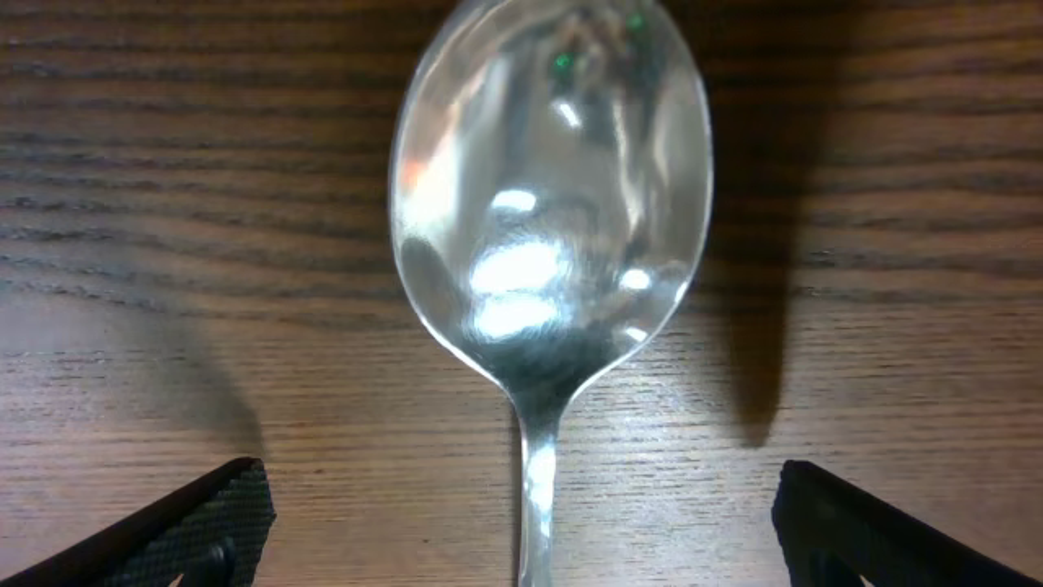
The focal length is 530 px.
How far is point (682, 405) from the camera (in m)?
0.097
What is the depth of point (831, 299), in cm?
8.7
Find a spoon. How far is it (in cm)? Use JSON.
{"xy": [551, 155], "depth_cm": 6.9}
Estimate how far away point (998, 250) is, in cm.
8.3
